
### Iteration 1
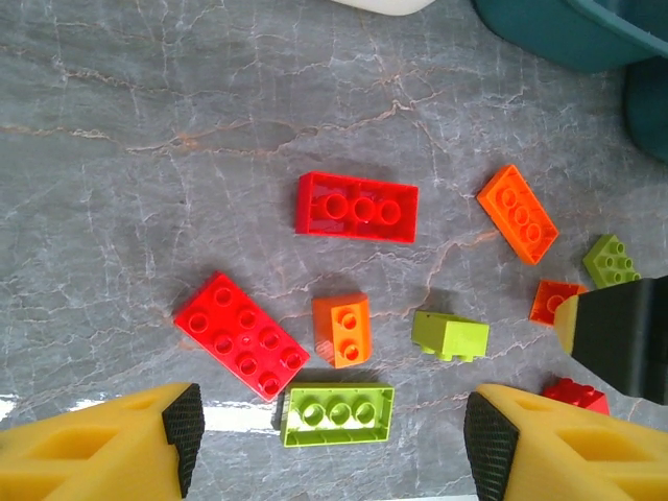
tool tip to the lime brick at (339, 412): 15 cm

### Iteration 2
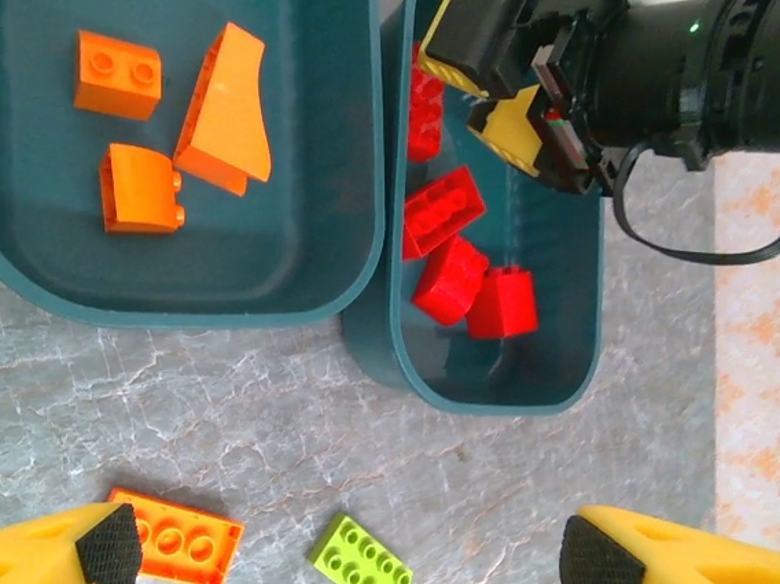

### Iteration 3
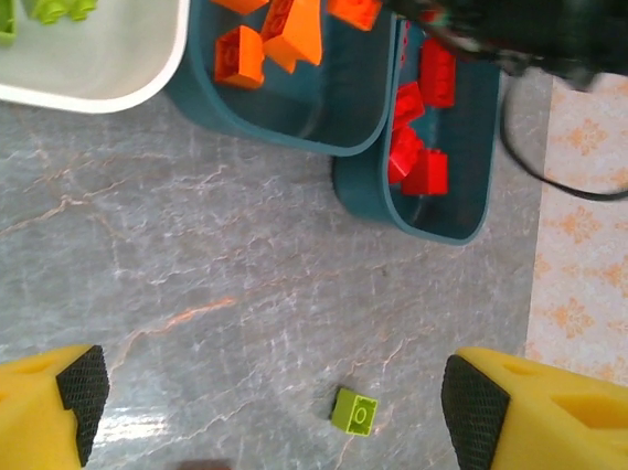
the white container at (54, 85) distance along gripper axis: 17 cm
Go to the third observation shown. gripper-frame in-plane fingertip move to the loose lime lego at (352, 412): 7 cm to the right, 25 cm down
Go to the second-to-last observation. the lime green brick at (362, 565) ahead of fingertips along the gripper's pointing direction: 15 cm
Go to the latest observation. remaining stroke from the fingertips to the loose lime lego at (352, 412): 19 cm
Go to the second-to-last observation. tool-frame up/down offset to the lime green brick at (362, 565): 18 cm down
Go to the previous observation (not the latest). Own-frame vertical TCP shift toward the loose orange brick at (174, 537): down
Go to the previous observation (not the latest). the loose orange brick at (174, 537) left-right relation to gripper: left
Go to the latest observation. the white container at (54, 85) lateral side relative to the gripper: left
